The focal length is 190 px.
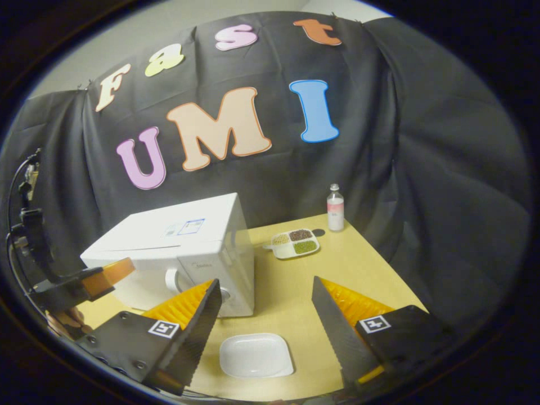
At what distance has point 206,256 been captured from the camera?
25.5cm

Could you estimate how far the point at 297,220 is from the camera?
77.7cm

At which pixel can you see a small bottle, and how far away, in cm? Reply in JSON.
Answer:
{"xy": [334, 208], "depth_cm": 59.2}

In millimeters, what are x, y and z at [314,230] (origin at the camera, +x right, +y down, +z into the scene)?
(171, 122, 665)

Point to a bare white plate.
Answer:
[256, 355]

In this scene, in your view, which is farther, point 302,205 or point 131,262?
point 302,205

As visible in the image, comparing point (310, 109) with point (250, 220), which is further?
point (250, 220)

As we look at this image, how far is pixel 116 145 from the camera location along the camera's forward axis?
59.4 centimetres

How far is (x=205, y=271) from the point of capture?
26.6cm

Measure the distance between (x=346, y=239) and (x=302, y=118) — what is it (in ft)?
1.721

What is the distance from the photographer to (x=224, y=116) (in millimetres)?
595

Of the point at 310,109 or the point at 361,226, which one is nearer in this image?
the point at 310,109

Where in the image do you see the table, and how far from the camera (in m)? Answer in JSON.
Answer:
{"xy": [352, 264], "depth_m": 0.448}

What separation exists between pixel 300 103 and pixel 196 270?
68.6cm

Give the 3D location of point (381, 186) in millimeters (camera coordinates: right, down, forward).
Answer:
(531, -90, 736)

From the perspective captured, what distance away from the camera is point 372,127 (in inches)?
24.22

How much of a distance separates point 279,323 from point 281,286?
127mm

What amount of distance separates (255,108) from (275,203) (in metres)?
0.440

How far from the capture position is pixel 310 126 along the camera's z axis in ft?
2.048

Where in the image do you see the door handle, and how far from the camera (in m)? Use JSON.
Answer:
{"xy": [171, 279], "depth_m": 0.242}

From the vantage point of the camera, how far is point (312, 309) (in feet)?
1.108
